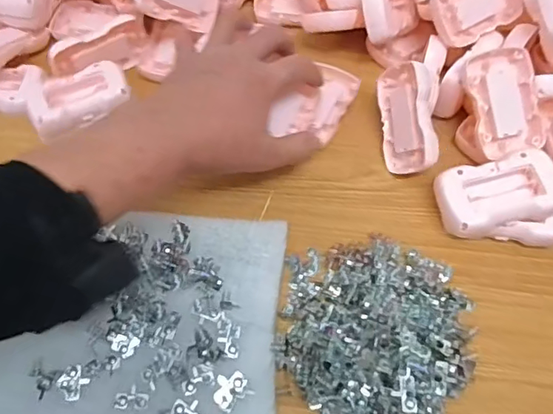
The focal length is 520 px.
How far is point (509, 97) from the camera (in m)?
0.426
